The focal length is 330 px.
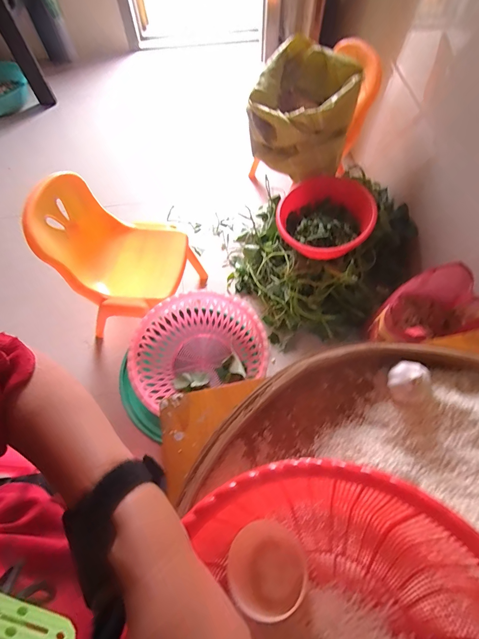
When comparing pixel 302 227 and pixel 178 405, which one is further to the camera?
pixel 302 227

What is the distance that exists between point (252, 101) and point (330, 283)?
27.67 inches

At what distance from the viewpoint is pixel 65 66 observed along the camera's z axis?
2.08 metres

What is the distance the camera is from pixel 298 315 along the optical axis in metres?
1.11

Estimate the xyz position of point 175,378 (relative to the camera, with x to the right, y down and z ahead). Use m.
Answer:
(-0.138, 0.127, 0.701)

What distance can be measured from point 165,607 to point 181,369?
1.745 ft

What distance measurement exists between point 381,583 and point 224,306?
1.700 ft

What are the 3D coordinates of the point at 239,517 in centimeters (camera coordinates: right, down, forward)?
(0.0, 20.7, 34.1)

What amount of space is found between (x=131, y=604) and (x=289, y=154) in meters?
1.24

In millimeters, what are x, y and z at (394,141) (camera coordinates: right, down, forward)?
(726, -834, 1528)

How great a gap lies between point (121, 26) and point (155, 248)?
2.14m

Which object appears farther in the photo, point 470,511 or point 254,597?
point 470,511

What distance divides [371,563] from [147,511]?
29.3 centimetres

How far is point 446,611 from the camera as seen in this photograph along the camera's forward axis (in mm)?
337

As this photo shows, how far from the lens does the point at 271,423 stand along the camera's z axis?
465 millimetres

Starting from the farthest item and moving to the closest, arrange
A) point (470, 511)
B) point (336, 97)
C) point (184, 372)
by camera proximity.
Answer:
point (336, 97), point (184, 372), point (470, 511)

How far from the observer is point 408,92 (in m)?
1.48

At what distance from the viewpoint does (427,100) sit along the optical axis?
1.39 metres

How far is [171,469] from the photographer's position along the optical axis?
0.44 meters

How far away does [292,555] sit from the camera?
376mm

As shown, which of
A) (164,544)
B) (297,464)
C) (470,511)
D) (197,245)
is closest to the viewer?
(164,544)

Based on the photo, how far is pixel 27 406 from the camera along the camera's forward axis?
0.824 ft
